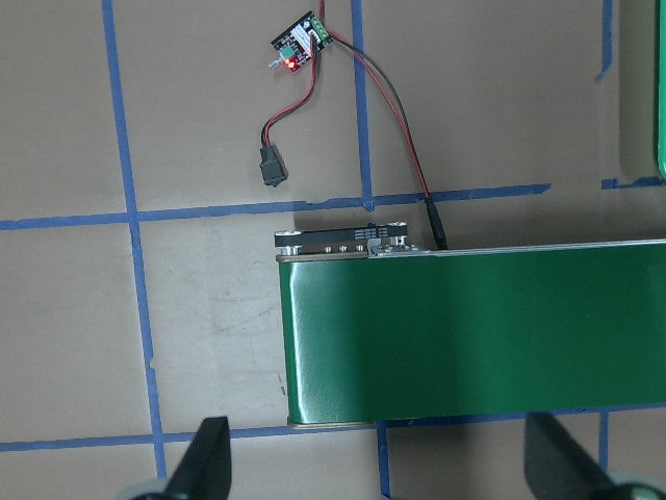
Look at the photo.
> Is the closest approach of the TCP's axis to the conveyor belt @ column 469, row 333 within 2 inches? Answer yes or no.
No
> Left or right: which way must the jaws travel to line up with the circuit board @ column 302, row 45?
Left
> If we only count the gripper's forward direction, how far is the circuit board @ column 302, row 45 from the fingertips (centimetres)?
33.2 centimetres
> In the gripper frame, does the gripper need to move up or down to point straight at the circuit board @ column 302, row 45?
Up
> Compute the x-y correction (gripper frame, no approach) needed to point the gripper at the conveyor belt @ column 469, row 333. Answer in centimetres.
Right 10.5 centimetres, down 4.6 centimetres
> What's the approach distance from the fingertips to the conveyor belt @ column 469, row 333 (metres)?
0.268 metres
